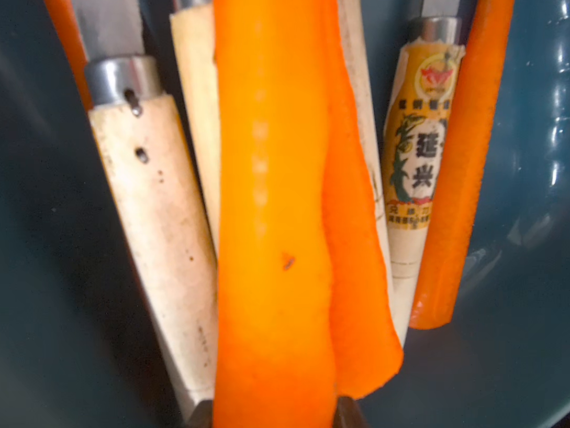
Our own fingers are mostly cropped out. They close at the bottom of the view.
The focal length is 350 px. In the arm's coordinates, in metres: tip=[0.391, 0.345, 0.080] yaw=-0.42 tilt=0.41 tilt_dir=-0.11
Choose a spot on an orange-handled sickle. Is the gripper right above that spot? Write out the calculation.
Orange-handled sickle: pixel (470, 125)
Where the gripper would land: (277, 418)
Gap right in the picture: about 0.100 m
Gap up in the picture: about 0.065 m
Picture right, in the arm's axes = (cos(yaw), sin(yaw)) = (cos(-0.42), sin(-0.42)) = (0.913, -0.408)
Picture up, in the arm's axes = (-sin(yaw), cos(yaw)) = (0.408, 0.913)
Move = gap right * picture right + gap up * picture up = 0.100 * (0.913, -0.408) + 0.065 * (0.408, 0.913) = (0.118, 0.019) m
Target = tip + move = (0.391, 0.345) + (0.118, 0.019) = (0.509, 0.364) m
Distance to move = sqrt(0.118^2 + 0.019^2) = 0.120 m
Lined up (within 0.02 m)? 0.120 >= 0.02, so no
